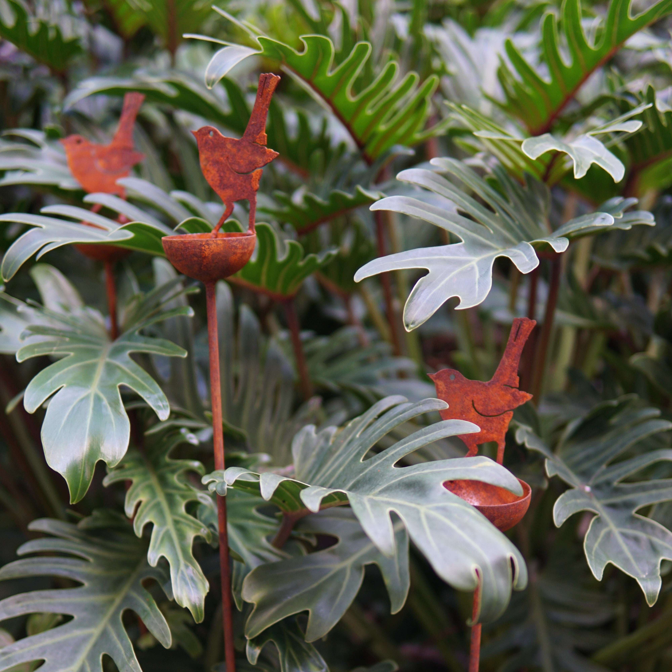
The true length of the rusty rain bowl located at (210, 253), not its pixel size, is 6.6 cm.
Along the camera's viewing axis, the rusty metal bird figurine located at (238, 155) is 66.0 cm out.
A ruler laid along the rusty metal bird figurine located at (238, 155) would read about 13.1 cm.
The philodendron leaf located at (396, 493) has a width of 22.5 cm.
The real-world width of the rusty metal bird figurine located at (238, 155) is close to 5.8 cm.
